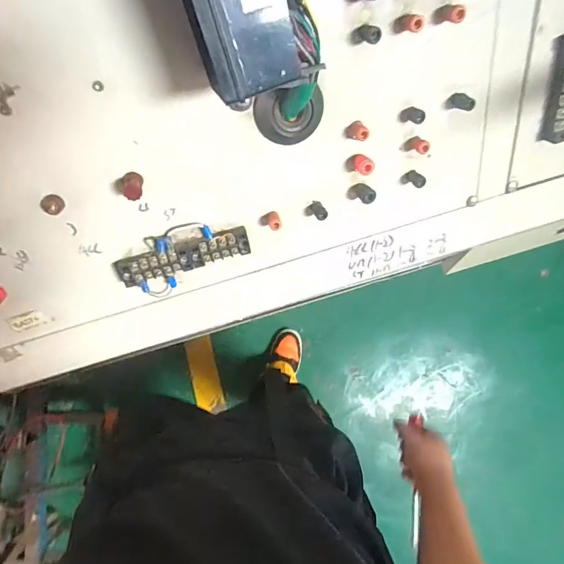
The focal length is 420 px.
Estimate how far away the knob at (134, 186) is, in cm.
33.4
